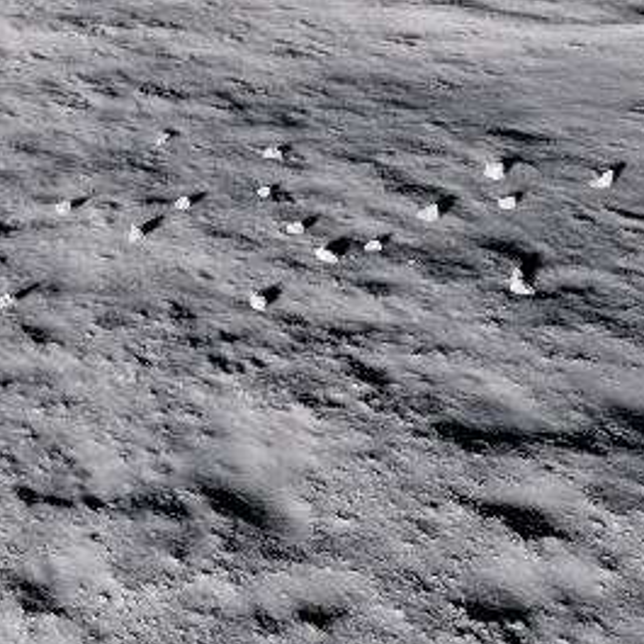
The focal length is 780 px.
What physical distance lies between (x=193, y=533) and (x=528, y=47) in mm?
15529

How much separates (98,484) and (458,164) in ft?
28.5

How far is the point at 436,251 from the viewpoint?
36.0ft

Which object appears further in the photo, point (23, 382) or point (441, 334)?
point (441, 334)

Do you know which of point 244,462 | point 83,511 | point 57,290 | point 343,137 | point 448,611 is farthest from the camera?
point 343,137

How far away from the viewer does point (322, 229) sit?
38.0ft

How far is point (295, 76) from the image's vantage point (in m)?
17.7

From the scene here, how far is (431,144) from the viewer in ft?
46.9

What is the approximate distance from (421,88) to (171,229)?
7250mm

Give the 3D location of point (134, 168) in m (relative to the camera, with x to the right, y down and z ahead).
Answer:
(-3.23, -2.48, 13.61)

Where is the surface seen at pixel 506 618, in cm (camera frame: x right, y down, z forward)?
(137, 224, 580)

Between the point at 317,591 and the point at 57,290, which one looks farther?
the point at 57,290

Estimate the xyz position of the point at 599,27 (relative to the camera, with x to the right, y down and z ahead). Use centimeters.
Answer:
(584, -613, 2024)

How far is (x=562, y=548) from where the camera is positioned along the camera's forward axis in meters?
6.45

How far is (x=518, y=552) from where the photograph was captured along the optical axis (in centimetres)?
638

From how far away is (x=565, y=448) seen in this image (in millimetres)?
7563

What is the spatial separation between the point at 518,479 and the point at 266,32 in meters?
16.2

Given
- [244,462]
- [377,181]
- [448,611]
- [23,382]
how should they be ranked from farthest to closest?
[377,181]
[23,382]
[244,462]
[448,611]

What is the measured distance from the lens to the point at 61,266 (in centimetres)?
1069

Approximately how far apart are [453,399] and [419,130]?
7.81m

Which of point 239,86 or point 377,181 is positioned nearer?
point 377,181

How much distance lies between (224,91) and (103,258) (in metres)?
7.22

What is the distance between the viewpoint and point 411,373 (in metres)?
8.58
